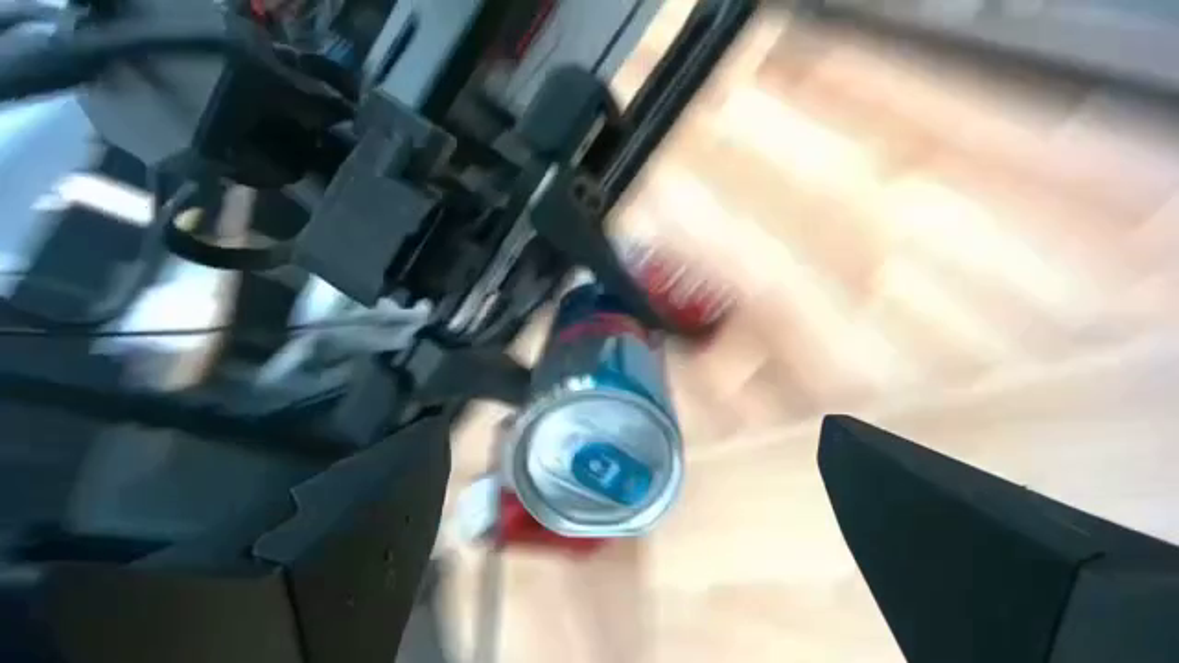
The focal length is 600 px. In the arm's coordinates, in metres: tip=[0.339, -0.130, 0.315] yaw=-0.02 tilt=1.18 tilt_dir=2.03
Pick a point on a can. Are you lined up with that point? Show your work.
Can: at (595, 459)
Spot straight below the gripper: (1093, 626)
Offset right in the image ≈ -0.053 m
Offset up in the image ≈ 0.023 m
Image right, in the arm's axes = (cos(yaw), sin(yaw)) = (cos(-0.02), sin(-0.02)) = (1.000, -0.020)
Image up, in the arm's axes = (-sin(yaw), cos(yaw)) = (0.020, 1.000)
Move = offset right * image right + offset up * image up = -0.053 * (1.000, -0.020) + 0.023 * (0.020, 1.000) = (-0.053, 0.024) m
Goal = tip + move = (0.339, -0.130) + (-0.053, 0.024) = (0.286, -0.106) m
Distance to move = sqrt((-0.053)^2 + 0.024^2) = 0.058 m
Lined up (within 0.02 m)? 0.058 >= 0.02, so no
